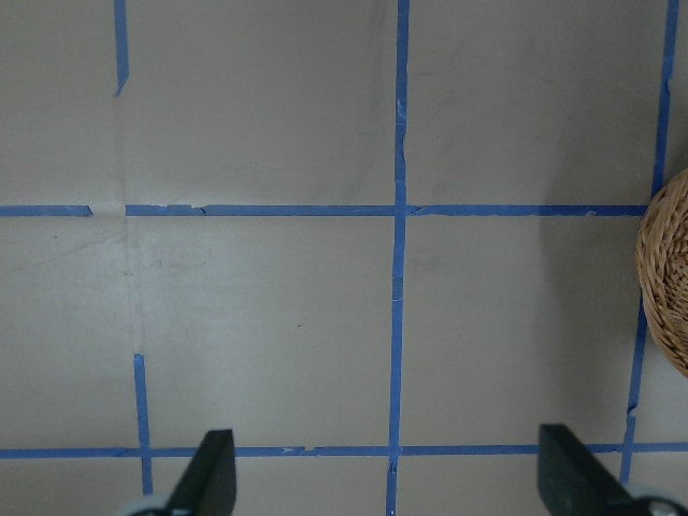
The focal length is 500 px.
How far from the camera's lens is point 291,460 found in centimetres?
49.6

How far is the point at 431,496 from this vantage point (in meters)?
0.51

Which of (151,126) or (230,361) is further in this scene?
(230,361)

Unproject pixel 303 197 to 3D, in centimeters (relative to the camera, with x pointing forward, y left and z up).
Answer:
(45.2, 3.9, 5.5)

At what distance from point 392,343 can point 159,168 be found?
0.27 metres

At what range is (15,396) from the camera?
479mm

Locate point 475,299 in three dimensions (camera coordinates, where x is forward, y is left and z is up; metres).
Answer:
(0.473, -0.122, -0.039)

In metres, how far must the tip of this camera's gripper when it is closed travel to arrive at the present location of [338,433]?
0.35

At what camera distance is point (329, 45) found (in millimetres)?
430

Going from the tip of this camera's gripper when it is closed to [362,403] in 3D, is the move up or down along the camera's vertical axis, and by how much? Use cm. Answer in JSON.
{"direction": "down", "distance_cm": 8.4}

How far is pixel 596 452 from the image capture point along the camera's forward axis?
1.649ft

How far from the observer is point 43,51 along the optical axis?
42.6 cm

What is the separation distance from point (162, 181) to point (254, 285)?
4.87 inches

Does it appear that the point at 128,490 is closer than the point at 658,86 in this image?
No

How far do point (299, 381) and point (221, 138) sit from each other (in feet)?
0.78

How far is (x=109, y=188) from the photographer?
1.467 feet

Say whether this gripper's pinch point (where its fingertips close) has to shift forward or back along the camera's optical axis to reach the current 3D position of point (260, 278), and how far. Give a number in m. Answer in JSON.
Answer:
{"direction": "forward", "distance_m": 0.304}

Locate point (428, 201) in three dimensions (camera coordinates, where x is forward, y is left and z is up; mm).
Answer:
(456, -75, 52)

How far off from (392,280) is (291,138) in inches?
6.23

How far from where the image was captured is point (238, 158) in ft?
1.46

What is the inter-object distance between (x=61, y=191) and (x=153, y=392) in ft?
0.67

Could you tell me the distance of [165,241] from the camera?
45.6 centimetres

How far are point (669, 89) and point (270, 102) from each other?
35.5 cm

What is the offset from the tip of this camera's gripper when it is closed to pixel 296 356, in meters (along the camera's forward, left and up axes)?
(0.318, 0.060, -0.036)

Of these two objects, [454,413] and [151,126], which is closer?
[151,126]
